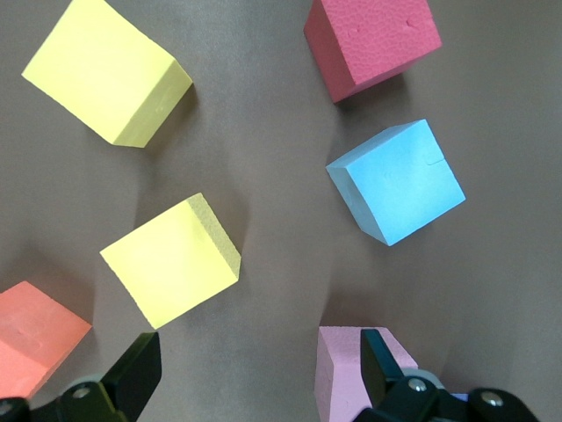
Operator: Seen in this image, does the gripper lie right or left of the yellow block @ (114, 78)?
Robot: right
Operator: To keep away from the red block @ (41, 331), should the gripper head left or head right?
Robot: right
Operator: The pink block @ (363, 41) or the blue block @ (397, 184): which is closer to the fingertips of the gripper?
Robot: the blue block
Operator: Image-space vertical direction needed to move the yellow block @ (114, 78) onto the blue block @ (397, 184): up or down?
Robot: down
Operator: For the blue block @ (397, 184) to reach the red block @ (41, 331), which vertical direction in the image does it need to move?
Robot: down
